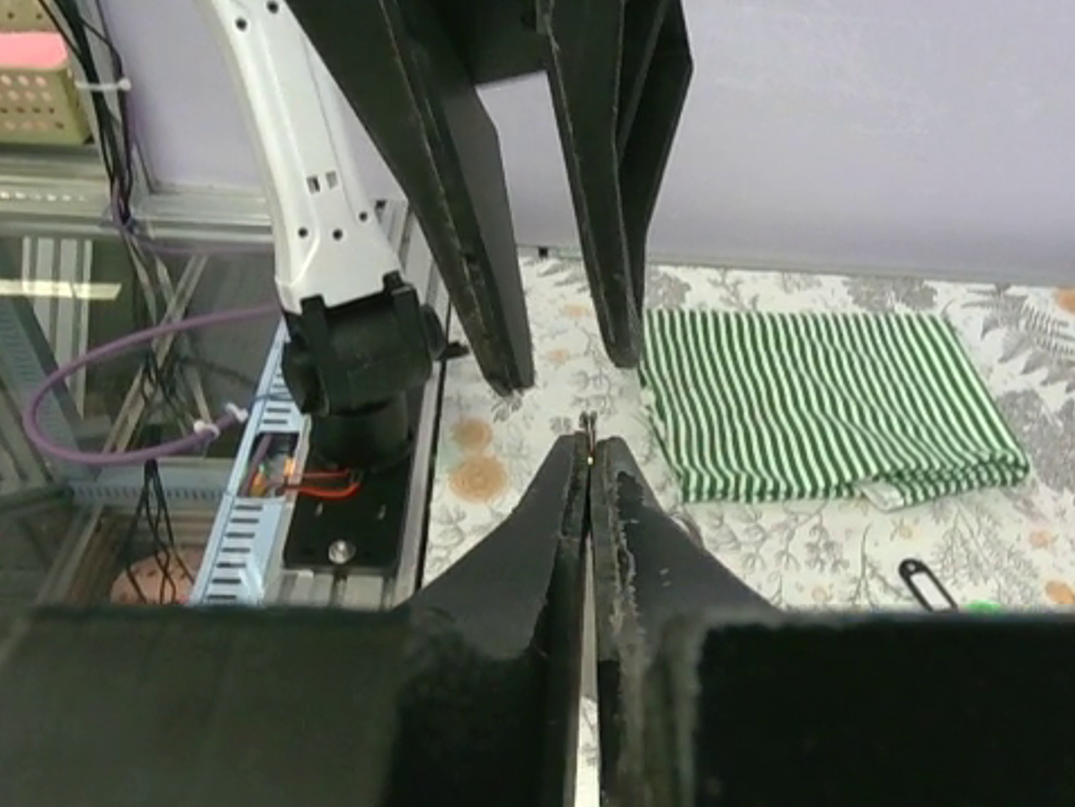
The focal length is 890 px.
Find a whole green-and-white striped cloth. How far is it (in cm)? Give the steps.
Location: (816, 402)
Endpoints: (647, 403), (998, 411)
Span in pixels = √((998 - 647)² + (411 - 403)²) = 351 px
Actual span ≈ 27.5 cm
Distance = focal length × actual span / span in pixels = 890 × 27.5 / 351 = 69.7 cm
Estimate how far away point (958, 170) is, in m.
0.831
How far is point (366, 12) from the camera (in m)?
0.146
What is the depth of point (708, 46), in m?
0.741
